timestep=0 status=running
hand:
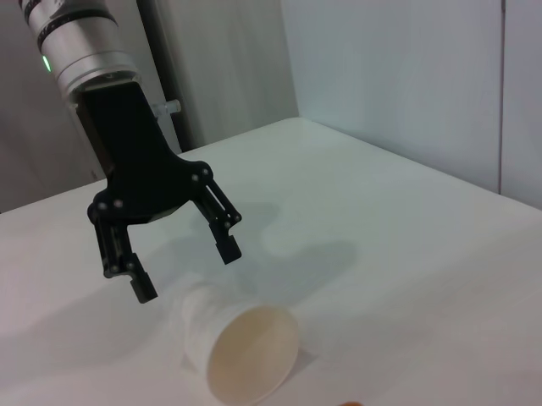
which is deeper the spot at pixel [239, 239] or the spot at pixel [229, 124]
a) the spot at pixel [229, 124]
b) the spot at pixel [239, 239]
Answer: a) the spot at pixel [229, 124]
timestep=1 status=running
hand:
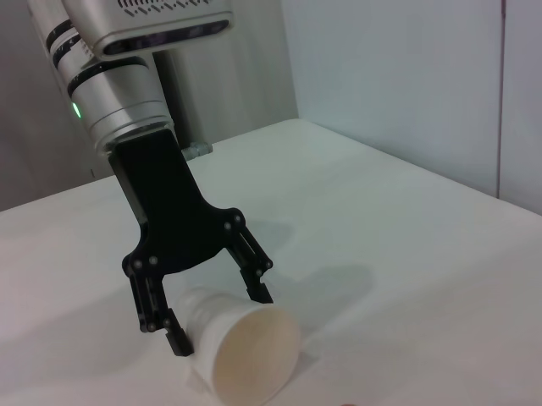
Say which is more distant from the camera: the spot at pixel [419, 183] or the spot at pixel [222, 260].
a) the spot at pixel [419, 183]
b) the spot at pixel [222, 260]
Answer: a) the spot at pixel [419, 183]
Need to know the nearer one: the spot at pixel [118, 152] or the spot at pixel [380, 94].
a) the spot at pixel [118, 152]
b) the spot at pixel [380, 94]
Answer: a) the spot at pixel [118, 152]
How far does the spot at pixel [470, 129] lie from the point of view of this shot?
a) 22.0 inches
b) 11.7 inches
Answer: a) 22.0 inches
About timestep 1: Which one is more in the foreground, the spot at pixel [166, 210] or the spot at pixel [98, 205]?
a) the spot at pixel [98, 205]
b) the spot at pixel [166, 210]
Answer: b) the spot at pixel [166, 210]
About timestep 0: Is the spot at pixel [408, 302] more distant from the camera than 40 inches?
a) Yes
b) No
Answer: b) No
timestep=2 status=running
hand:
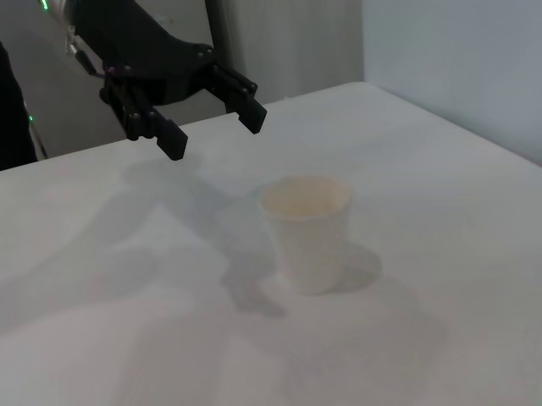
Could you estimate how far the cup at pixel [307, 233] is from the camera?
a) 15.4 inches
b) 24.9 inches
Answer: a) 15.4 inches
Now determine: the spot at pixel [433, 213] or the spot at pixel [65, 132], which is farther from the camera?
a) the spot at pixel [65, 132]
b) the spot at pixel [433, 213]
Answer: a) the spot at pixel [65, 132]
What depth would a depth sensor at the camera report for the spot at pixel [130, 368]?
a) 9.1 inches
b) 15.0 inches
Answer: b) 15.0 inches
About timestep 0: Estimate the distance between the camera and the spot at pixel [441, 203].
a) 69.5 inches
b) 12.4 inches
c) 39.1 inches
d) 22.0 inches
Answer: d) 22.0 inches
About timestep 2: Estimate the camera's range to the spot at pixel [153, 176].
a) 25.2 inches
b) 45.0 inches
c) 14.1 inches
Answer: a) 25.2 inches
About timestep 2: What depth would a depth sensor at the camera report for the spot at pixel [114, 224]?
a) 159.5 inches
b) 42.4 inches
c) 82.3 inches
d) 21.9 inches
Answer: d) 21.9 inches
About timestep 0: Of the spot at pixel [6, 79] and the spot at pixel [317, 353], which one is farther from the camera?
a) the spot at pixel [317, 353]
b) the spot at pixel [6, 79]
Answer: b) the spot at pixel [6, 79]
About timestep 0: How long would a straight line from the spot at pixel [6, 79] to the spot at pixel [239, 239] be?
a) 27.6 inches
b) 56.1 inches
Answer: b) 56.1 inches
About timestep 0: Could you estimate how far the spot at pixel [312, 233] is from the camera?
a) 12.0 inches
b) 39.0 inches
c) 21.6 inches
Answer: c) 21.6 inches
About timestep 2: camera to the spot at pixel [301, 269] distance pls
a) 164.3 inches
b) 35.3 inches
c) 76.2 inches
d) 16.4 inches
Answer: d) 16.4 inches
